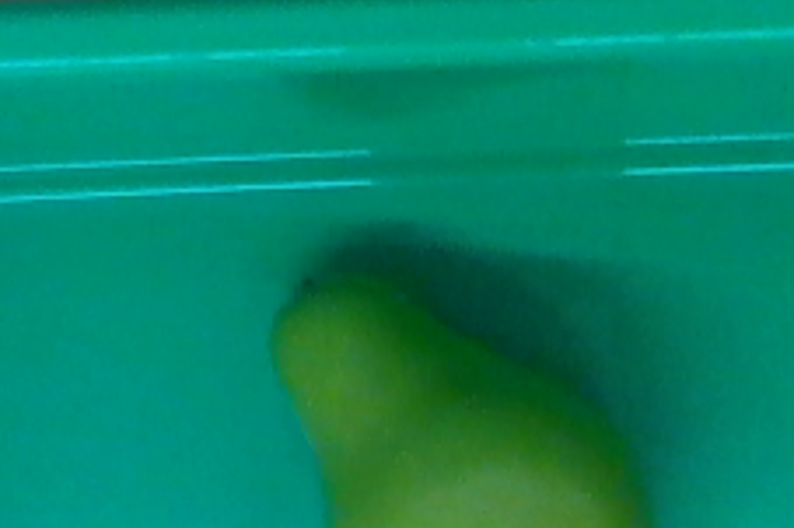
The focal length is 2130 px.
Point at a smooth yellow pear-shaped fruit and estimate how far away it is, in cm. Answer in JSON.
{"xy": [487, 505], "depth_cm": 41.5}
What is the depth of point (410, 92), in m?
0.380
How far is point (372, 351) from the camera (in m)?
0.440
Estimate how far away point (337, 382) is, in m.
0.441
